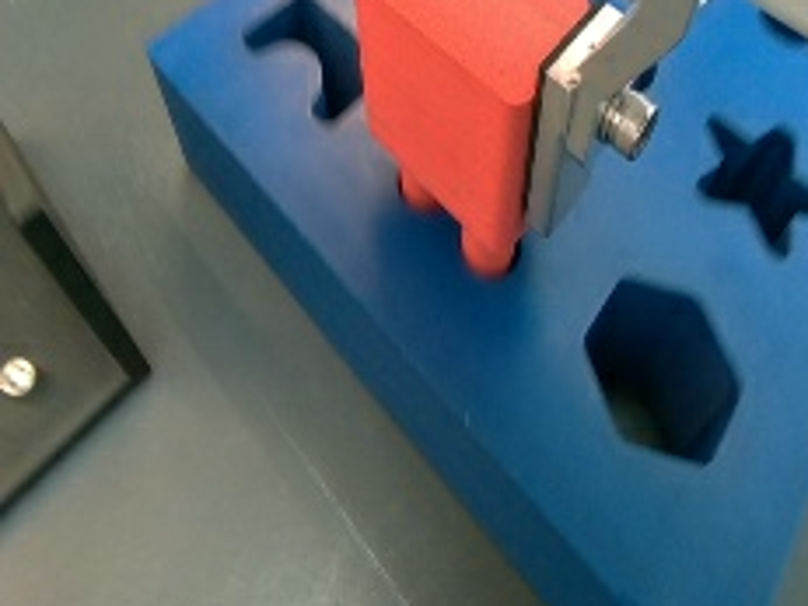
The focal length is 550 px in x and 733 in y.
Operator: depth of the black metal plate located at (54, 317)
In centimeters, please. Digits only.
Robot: 19.2
